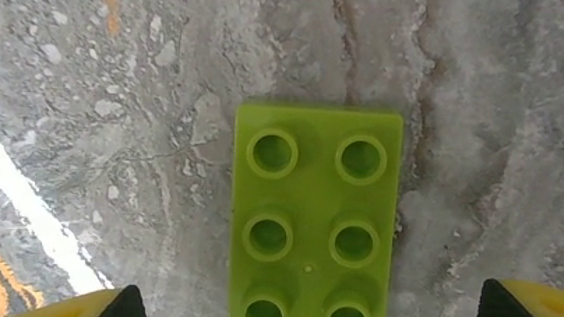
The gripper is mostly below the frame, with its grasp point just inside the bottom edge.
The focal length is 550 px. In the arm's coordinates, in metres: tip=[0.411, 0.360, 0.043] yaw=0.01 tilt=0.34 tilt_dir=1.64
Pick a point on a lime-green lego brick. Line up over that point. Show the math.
Lime-green lego brick: pixel (310, 277)
Going straight down, the gripper lands at: (311, 276)
Offset right in the image ≈ 0.000 m
Offset up in the image ≈ -0.001 m
Image right, in the arm's axes = (cos(yaw), sin(yaw)) = (cos(0.01), sin(0.01)) = (1.000, 0.010)
Image up, in the arm's axes = (-sin(yaw), cos(yaw)) = (-0.010, 1.000)
Move = offset right · image right + offset up · image up = 0.000 · (1.000, 0.010) + (-0.001) · (-0.010, 1.000) = (0.000, -0.001) m
New position = tip + move = (0.411, 0.360) + (0.000, -0.001) = (0.411, 0.359) m
Distance to move = √(0.000² + (-0.001)²) = 0.001 m
Lined up before the move (within 0.02 m)? 0.001 < 0.02, so yes
